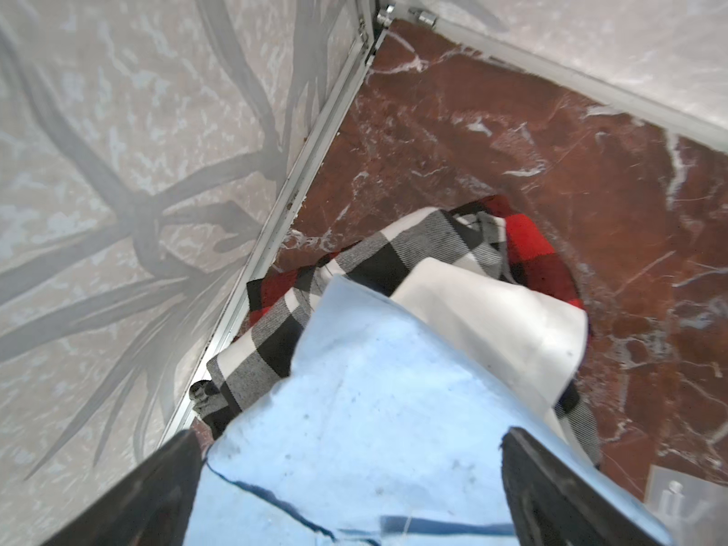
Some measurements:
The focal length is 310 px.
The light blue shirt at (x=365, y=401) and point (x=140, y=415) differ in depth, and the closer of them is the light blue shirt at (x=365, y=401).
